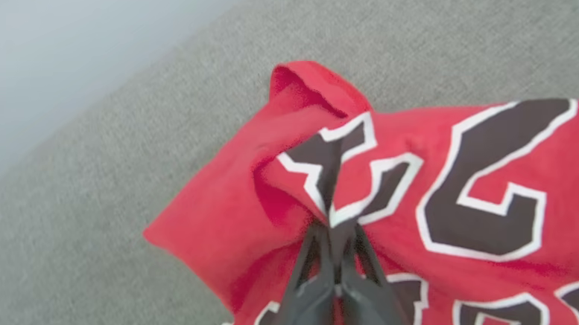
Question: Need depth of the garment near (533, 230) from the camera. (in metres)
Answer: Its depth is about 0.094 m.

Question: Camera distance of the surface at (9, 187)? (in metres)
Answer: It's roughly 0.257 m from the lens.

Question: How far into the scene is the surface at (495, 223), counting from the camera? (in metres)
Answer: Roughly 0.094 m from the viewpoint.

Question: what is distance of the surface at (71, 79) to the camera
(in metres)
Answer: I'd estimate 0.367 m.

